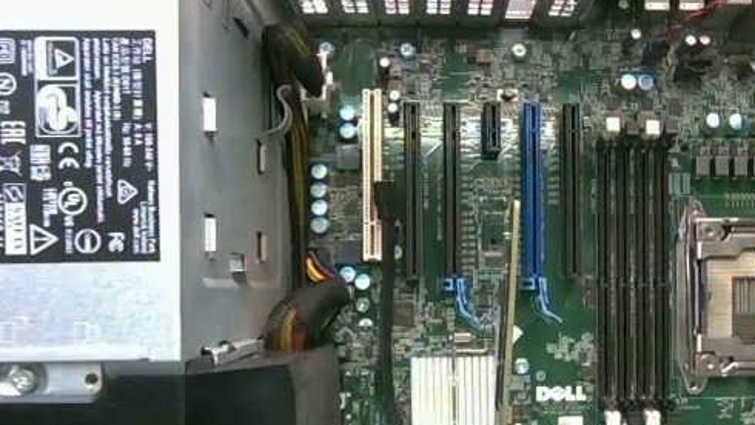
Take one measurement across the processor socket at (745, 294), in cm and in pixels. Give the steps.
Physical span ≈ 8.3 cm
Endpoints: (745, 220), (747, 375)
Apparent span = √((747 − 745)² + (375 − 220)²) = 155 px
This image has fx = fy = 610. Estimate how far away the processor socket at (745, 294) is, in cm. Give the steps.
Distance = focal length × physical span / apparent span = 610 × 8.3 / 155 = 32.7 cm
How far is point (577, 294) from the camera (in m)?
0.321
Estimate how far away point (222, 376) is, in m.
0.179
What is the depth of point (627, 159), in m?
0.317
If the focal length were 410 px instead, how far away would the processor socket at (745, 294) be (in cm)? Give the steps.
Distance = focal length × physical span / apparent span = 410 × 8.3 / 155 = 22.0 cm
